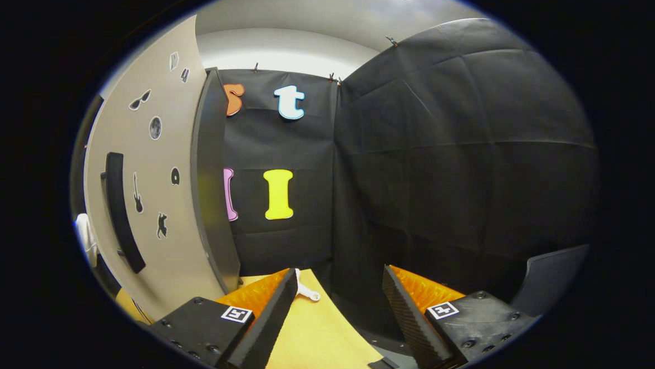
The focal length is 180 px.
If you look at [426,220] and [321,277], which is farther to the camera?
[321,277]

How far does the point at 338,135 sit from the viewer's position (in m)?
1.10

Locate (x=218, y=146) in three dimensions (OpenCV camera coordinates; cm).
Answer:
(-39.6, -15.7, 55.0)

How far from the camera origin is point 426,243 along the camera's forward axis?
531 millimetres

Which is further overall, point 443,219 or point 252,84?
point 252,84

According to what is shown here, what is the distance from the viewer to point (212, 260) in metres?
0.38

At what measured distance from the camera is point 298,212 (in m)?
1.01

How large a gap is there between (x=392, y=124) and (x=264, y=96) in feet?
2.39

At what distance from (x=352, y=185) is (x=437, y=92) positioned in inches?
26.87

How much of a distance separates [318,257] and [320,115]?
104.9 centimetres

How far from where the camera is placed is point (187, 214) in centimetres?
32.2

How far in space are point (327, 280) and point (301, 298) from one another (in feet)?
2.10

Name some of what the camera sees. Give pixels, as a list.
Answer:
- cabinet door (151, 169)
- wooden table (307, 330)

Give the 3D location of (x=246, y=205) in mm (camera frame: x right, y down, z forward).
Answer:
(-425, 123, 859)

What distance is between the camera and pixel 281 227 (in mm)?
965

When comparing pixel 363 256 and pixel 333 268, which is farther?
pixel 333 268

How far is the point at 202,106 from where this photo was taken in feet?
1.15

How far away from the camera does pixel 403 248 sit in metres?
0.63
